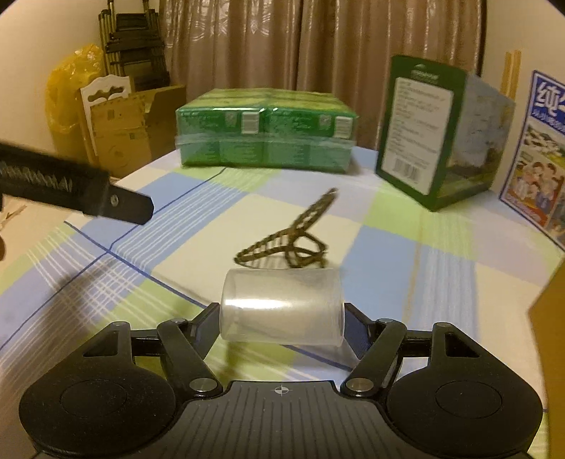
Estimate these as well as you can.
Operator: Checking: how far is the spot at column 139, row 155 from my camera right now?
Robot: The depth is 93.3 centimetres.
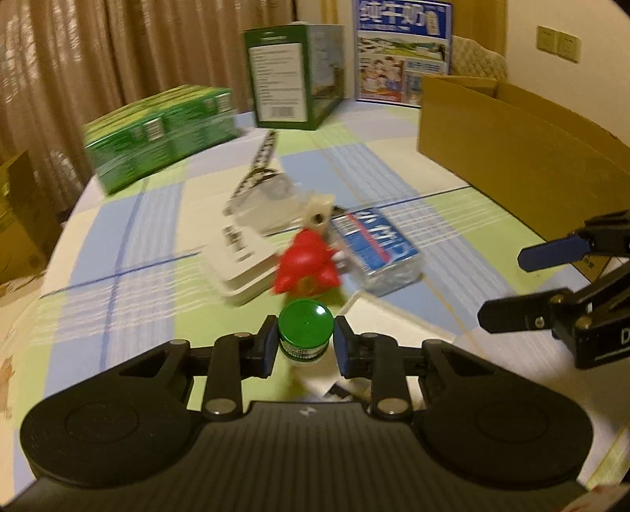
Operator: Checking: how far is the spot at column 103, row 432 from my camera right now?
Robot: The depth is 4.2 centimetres.
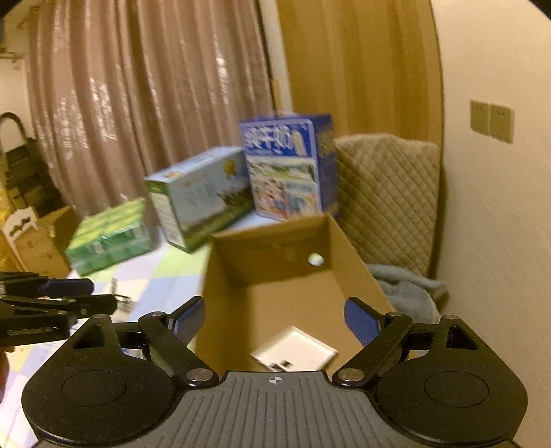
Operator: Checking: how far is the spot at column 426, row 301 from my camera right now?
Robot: The depth is 64.1 centimetres.
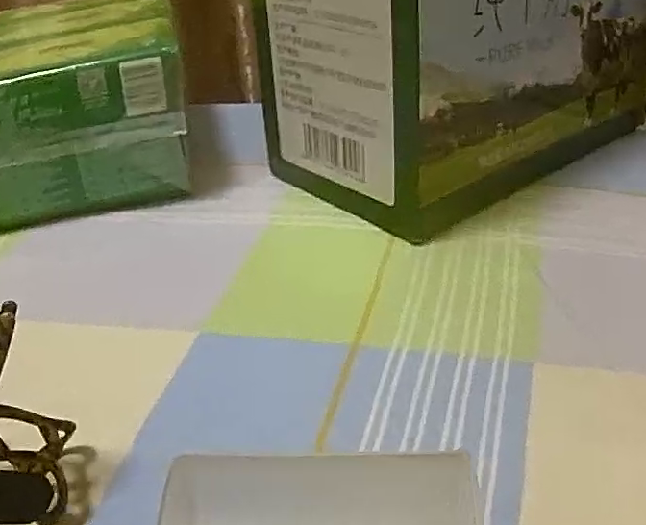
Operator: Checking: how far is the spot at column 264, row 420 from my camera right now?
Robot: The depth is 27.0 centimetres.
